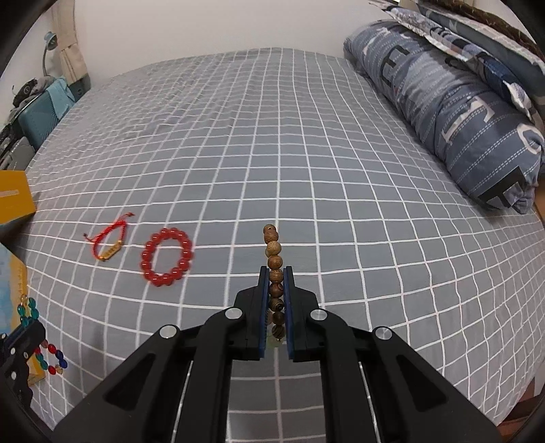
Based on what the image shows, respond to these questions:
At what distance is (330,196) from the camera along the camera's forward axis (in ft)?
0.963

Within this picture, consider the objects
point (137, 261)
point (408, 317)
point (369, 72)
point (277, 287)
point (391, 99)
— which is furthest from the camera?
point (369, 72)

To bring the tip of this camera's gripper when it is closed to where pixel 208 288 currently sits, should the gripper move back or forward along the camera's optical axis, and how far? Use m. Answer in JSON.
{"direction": "forward", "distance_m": 0.076}

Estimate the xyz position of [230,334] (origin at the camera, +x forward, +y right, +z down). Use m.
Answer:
(0.065, -0.017, 0.039)

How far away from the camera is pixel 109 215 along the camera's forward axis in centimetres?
25.5

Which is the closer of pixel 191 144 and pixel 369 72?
pixel 191 144

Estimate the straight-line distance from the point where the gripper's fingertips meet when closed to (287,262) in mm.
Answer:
100

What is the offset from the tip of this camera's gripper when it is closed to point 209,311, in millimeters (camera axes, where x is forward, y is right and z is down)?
(62, -70, 53)

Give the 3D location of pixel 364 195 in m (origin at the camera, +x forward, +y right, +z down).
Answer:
(0.298, 0.131, -0.041)

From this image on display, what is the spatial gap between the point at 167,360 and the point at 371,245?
248 millimetres

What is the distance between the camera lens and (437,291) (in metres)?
0.200

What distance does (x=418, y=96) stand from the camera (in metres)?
0.365

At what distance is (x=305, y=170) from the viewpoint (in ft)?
1.079

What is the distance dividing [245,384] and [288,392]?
0.134 feet

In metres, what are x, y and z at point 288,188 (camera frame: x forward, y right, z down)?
(0.301, 0.015, -0.049)

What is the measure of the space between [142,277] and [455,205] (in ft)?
1.698

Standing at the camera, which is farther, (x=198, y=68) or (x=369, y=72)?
(x=198, y=68)

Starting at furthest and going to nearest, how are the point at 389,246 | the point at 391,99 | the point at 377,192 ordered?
the point at 391,99 → the point at 377,192 → the point at 389,246

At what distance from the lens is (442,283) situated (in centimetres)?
20.5

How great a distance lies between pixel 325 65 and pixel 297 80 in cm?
20.4

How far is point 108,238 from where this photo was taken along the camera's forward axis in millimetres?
231

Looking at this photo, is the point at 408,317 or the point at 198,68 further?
the point at 198,68

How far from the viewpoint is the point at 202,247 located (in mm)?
234

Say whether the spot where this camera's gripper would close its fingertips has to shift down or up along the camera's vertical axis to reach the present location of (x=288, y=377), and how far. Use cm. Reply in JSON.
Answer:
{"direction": "down", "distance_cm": 10.8}

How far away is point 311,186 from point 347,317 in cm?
19.0

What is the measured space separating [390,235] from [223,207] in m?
0.226

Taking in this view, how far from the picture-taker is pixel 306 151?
14.33 inches
